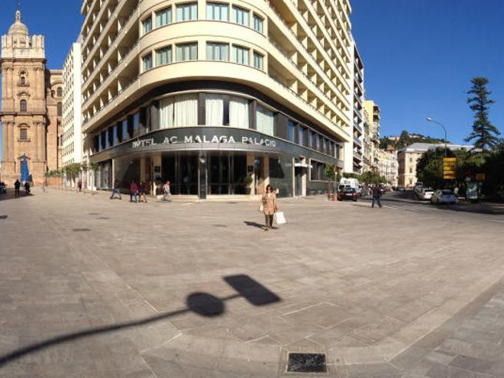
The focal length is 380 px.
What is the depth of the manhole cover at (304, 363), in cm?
355.1
